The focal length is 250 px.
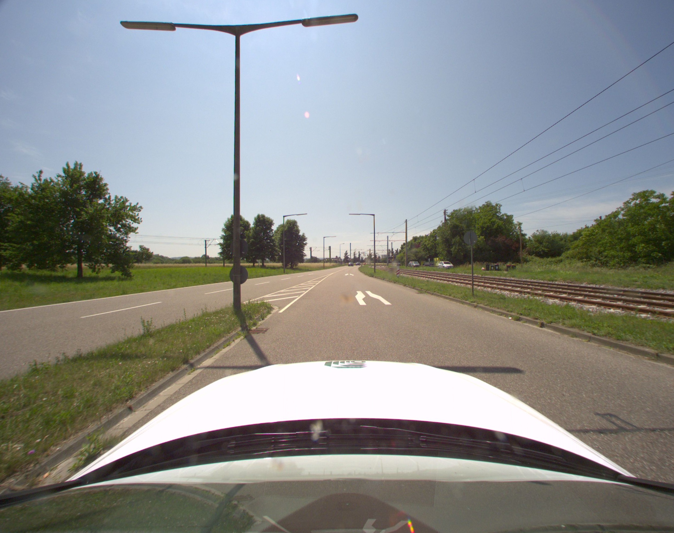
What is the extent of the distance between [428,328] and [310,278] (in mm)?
21609

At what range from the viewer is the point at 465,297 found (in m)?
10.2

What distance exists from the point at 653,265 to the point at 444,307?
30340mm

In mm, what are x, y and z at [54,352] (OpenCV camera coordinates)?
(-5304, 1588, 4658)

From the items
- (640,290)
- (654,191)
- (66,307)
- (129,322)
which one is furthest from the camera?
(654,191)

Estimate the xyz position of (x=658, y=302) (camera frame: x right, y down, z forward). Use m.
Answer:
(9.31, 1.10, 7.42)

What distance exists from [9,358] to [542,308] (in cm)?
1176

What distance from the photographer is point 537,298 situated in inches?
335

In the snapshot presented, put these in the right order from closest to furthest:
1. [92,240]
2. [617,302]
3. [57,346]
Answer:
1. [57,346]
2. [617,302]
3. [92,240]

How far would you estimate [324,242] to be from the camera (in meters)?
68.4

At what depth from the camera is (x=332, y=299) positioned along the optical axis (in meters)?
11.3

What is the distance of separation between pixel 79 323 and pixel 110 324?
2.94ft

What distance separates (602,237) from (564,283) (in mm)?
26260

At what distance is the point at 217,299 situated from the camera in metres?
11.3

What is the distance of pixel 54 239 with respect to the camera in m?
21.6

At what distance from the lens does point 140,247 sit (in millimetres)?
60457

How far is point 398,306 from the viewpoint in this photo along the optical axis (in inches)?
362

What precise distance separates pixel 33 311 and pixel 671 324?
676 inches

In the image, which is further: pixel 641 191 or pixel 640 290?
pixel 641 191

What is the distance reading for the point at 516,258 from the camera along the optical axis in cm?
4317

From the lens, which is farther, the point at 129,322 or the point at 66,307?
the point at 66,307

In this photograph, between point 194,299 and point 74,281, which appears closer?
point 194,299

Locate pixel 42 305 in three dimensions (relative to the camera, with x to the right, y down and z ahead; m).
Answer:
(-11.48, 1.54, 9.67)
